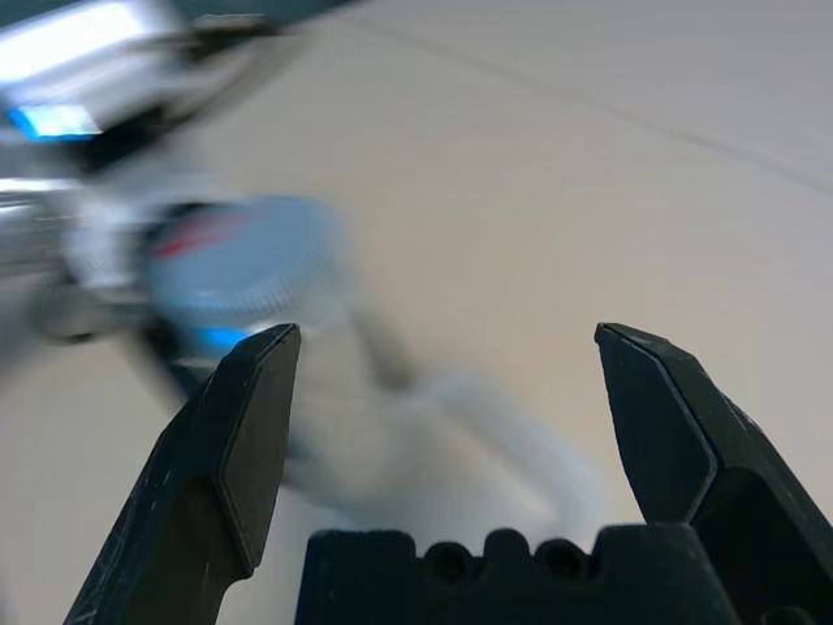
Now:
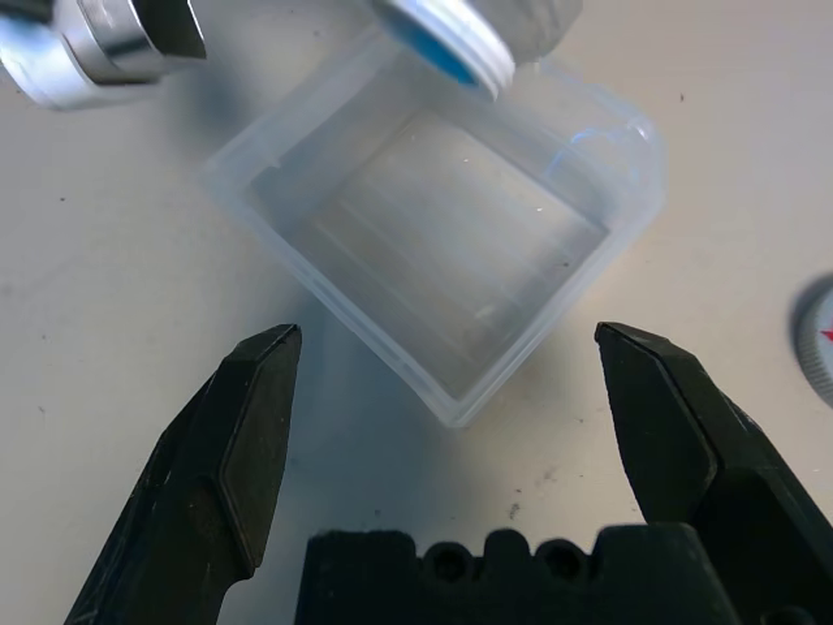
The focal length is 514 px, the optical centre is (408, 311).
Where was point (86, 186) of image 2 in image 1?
hidden
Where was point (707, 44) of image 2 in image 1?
hidden
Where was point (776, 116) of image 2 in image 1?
hidden
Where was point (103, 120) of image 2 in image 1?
hidden
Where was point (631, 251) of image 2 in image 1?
hidden
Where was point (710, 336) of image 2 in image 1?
out of view
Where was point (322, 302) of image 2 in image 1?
hidden
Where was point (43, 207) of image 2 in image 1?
hidden
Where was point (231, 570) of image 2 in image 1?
on the gripper
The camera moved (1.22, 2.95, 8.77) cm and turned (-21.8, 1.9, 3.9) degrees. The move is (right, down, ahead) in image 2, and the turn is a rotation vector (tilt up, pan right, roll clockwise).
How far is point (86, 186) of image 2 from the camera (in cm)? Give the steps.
In image 1: hidden, so can't triangulate
Estimated depth ≈ 22.3 cm
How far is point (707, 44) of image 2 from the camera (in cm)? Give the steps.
In image 1: hidden, so can't triangulate
Estimated depth ≈ 21.6 cm
